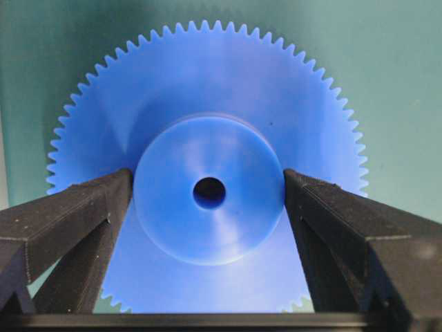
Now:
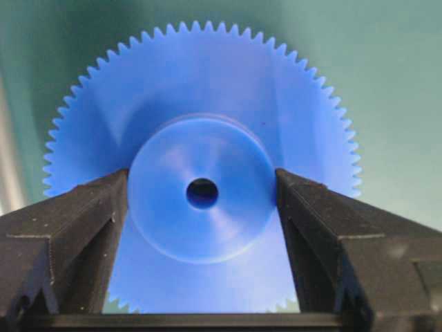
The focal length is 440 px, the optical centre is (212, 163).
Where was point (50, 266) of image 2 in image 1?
on the gripper
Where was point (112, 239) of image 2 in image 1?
moved
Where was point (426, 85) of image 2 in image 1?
out of view
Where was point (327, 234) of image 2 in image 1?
on the gripper
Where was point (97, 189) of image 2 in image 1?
moved
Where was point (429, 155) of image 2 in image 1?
out of view
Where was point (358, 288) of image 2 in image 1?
on the gripper
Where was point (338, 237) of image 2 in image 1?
on the gripper
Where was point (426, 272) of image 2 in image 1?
on the gripper
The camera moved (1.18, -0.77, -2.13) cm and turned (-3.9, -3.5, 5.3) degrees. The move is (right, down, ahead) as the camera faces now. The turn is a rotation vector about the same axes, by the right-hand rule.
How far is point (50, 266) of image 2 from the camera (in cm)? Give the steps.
Match in image 1: it moves with the camera, so can't triangulate
Depth by eye ≈ 9.9 cm
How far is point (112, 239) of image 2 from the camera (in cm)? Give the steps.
Match in image 1: it moved, so can't triangulate
Depth by eye ≈ 14.9 cm
